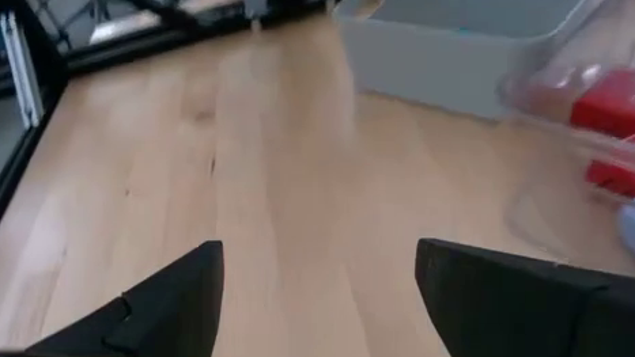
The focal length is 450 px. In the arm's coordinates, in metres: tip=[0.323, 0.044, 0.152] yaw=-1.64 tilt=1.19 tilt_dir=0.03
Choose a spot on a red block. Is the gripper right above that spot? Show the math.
Red block: at (613, 107)
Going straight down, the gripper lands: below the picture
Offset right in the picture ≈ 0.197 m
Offset up in the picture ≈ 0.200 m
Picture right, in the arm's axes = (cos(yaw), sin(yaw)) = (cos(-1.64), sin(-1.64)) = (-0.069, -0.998)
Picture up, in the arm's axes = (-sin(yaw), cos(yaw)) = (0.998, -0.069)
Move = offset right × picture right + offset up × picture up = 0.197 × (-0.069, -0.998) + 0.200 × (0.998, -0.069) = (0.186, -0.210) m
Target = tip + move = (0.323, 0.044) + (0.186, -0.210) = (0.509, -0.166) m
Distance to move = √(0.186² + (-0.210)²) = 0.281 m
Lined up (within 0.02 m)? 0.281 ≥ 0.02, so no
